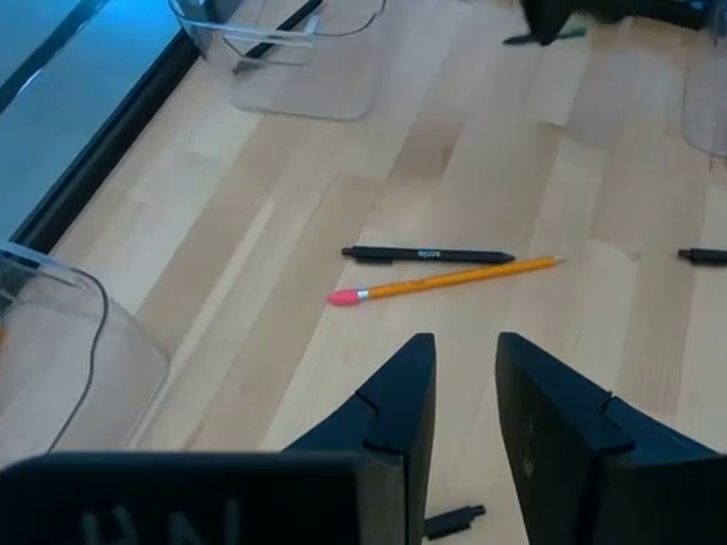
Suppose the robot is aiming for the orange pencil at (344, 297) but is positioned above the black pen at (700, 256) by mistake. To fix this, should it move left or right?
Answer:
left
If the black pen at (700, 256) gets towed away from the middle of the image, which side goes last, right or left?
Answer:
left
